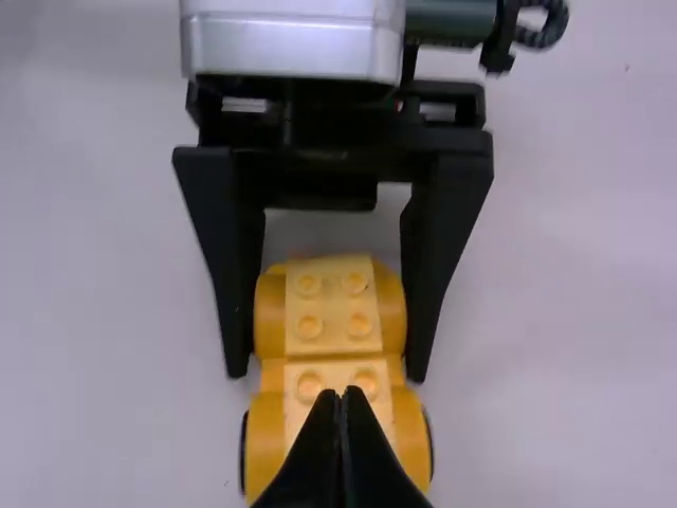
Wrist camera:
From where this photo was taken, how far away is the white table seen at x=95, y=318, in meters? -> roughly 0.176 m
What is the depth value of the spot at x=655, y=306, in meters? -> roughly 0.197 m
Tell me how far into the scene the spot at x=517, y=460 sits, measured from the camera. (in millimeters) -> roughly 154 mm
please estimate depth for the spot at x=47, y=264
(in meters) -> roughly 0.189 m
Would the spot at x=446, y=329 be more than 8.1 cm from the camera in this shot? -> yes
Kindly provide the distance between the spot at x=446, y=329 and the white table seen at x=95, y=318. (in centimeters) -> roughly 15.2 cm
